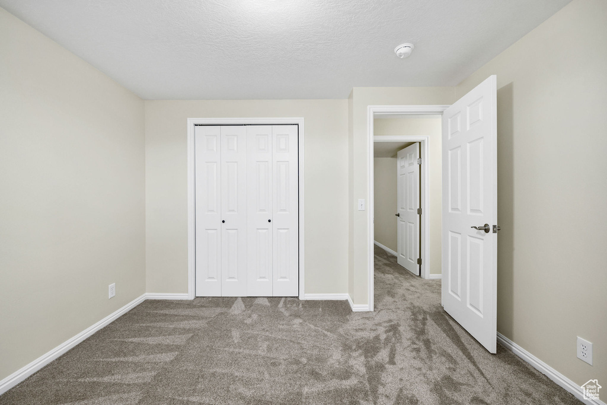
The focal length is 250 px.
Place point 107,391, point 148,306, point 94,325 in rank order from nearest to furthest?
point 107,391, point 94,325, point 148,306

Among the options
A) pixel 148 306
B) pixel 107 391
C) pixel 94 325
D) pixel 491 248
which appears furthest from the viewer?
pixel 148 306

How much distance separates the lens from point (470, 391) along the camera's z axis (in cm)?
150

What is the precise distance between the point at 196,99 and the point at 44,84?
4.39ft

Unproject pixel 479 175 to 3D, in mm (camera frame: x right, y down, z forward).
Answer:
(1389, -211, 1946)

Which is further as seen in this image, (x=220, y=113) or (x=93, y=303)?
(x=220, y=113)

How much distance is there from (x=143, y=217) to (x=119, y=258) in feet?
1.83

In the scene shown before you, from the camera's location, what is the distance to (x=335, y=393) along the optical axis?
1.49 meters

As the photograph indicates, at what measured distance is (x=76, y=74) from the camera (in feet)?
6.63

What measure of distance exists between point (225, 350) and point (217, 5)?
2379 millimetres

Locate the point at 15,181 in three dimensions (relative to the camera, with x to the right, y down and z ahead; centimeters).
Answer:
(-186, -14, 159)

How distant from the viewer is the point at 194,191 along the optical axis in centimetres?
297

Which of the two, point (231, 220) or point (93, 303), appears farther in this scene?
point (231, 220)

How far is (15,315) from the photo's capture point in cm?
158

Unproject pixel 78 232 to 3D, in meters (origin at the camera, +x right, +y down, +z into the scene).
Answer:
(-1.87, 0.25, 2.05)

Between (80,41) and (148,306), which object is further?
(148,306)

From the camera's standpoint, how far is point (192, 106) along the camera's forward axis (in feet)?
9.59

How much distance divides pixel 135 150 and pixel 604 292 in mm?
3953

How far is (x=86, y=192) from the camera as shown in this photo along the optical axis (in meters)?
2.13

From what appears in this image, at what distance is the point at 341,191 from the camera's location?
2.92 meters

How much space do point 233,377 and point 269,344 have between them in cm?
42

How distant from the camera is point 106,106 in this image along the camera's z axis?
2357 millimetres

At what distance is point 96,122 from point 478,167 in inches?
130
